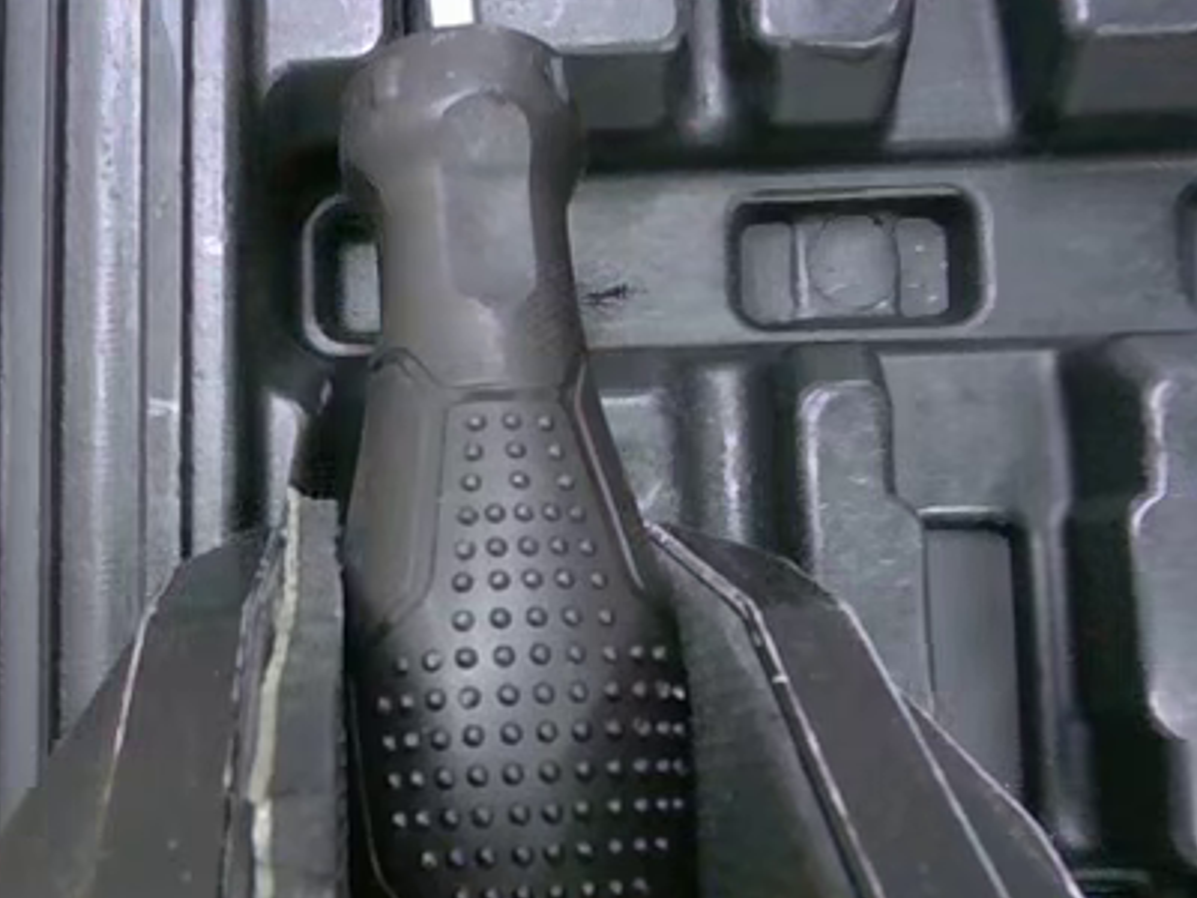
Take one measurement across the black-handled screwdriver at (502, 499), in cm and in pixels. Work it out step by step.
Physical size ≈ 1.9 cm
Opposite edges: (352, 503), (631, 496)
Size in the image = √((631 - 352)² + (503 - 496)²) = 279 px
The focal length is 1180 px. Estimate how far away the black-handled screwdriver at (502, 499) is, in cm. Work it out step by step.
Distance = focal length · physical size / size in the image = 1180 · 1.9 / 279 = 8.0 cm
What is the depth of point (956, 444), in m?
0.119
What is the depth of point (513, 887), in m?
0.072
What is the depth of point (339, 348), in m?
0.118
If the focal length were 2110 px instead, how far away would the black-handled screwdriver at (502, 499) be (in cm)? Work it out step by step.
Distance = focal length · physical size / size in the image = 2110 · 1.9 / 279 = 14.4 cm
